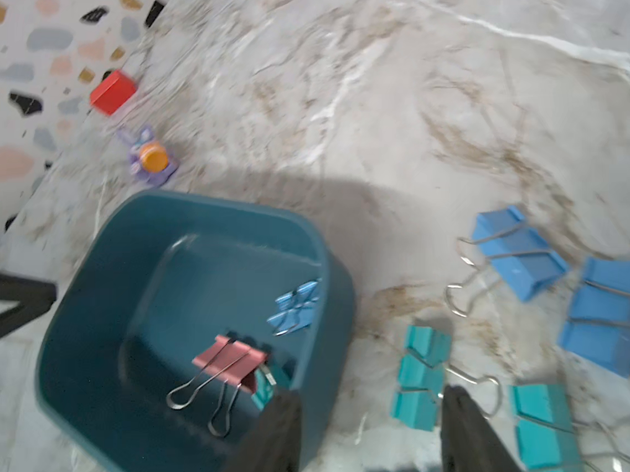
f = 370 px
Trading the positions of the purple-and-orange toy and the blue binder clip at (513, 247), which of them, the blue binder clip at (513, 247) or the purple-and-orange toy, moves to the right?
Answer:
the purple-and-orange toy
In a left-right flipped copy of this picture, which side would the blue binder clip at (513, 247) be on relative to the purple-and-orange toy, right or left?
Answer:
left
Hand placement for shoving the pink clip at (225, 351) away from the gripper: right or left side of it, from the camera's view?
Answer:
right
With only the camera's flash as light, would the purple-and-orange toy receive less flash light than the blue binder clip at (513, 247)?
Answer:
yes
If a flash went off at the camera, which object would its light reach first, the blue binder clip at (513, 247) or the purple-and-orange toy?
Answer:
the blue binder clip
